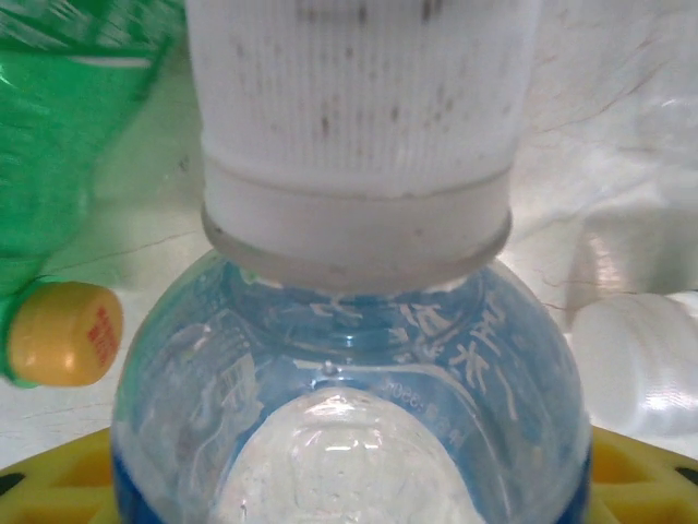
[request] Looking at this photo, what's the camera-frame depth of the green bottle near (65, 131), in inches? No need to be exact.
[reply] Somewhere near 4in.
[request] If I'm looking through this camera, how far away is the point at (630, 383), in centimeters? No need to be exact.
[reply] Depth: 11cm.
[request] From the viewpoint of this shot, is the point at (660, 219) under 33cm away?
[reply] Yes.
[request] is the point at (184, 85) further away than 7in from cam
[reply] No.
